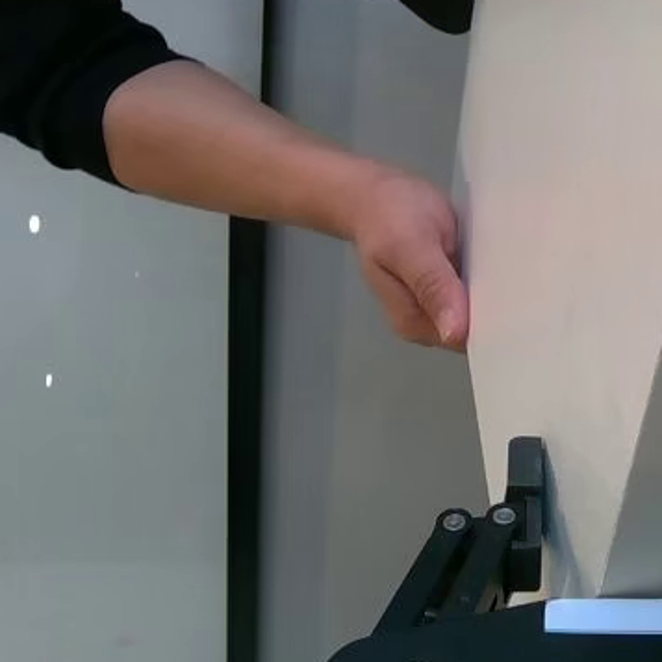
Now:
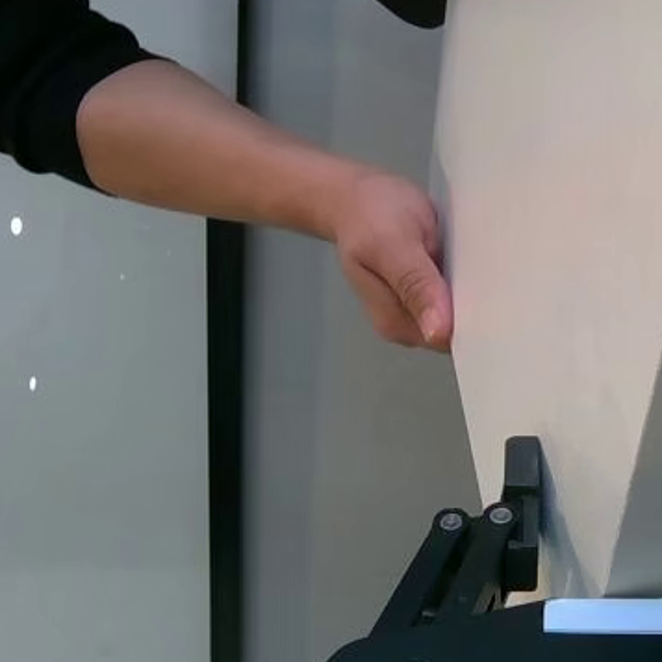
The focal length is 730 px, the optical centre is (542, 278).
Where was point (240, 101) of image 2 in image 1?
[264, 101]
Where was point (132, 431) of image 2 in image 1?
[155, 424]
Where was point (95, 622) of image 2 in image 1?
[117, 612]
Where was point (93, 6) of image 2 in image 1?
[125, 7]
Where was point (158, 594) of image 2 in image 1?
[178, 586]
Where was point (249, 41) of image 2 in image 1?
[274, 43]
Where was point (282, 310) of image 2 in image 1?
[303, 307]
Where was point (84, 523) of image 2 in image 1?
[107, 515]
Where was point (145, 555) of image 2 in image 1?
[166, 547]
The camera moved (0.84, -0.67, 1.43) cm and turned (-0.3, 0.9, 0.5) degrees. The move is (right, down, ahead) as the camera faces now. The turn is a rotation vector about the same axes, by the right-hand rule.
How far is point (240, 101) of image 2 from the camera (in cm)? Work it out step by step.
Same point in image 1: (264, 101)
Lens distortion: small
Without the rotation = (264, 101) rotated by (0.3, -0.9, -0.5) degrees = (249, 98)
Shift in x = 249 - 240 = 9 px, too small to triangulate
Depth by eye: about 104.7 cm
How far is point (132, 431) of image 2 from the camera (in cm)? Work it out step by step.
Same point in image 1: (155, 424)
Lens distortion: small
Without the rotation = (155, 424) rotated by (0.3, -0.9, -0.5) degrees = (142, 425)
Shift in x = 142 - 132 = 10 px
Pixels from centre = 142 - 542 = -400 px
Depth = (focal length * move right - pixels from centre * move ahead) / shift = (730 * 0.84 - (-400) * 1.43) / 10 = (613.2 - (-572)) / 10 = 1185.2 / 10 = 118.5 cm
